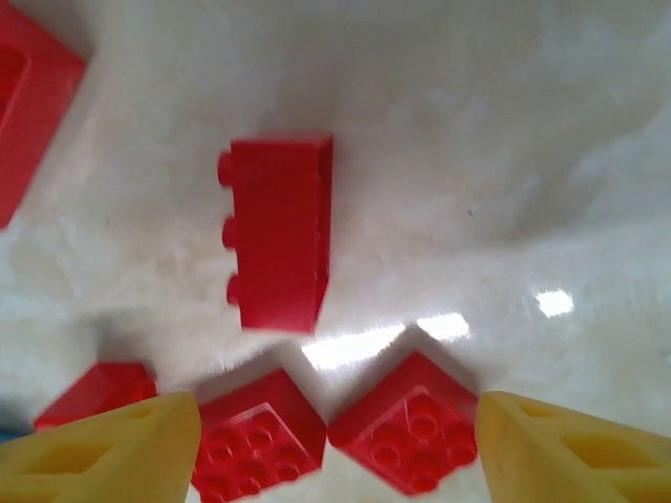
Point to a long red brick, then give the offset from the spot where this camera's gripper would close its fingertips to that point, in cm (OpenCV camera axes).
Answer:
[278,236], offset (-1.4, -4.0, 0.5)

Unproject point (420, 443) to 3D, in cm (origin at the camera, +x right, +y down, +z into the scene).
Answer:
(2.7, 5.9, 12.9)

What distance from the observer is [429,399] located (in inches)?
4.86

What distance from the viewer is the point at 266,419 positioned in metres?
0.13

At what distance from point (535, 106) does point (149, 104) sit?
10.8 centimetres

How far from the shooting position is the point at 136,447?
6.7 centimetres

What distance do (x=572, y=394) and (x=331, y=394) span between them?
0.08 m

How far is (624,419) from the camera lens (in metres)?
0.14

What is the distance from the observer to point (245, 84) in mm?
115

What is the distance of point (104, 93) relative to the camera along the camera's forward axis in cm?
12.0

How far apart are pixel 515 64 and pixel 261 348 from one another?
117 millimetres

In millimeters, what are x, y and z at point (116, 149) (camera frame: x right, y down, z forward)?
(-67, -33, 125)

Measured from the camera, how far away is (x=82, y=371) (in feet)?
0.52

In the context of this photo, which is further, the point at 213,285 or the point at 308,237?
the point at 213,285

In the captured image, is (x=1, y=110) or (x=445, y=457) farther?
(x=445, y=457)

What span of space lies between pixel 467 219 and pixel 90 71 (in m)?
0.12

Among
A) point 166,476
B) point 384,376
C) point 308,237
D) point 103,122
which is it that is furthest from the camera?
point 384,376

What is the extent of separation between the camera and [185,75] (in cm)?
11.6
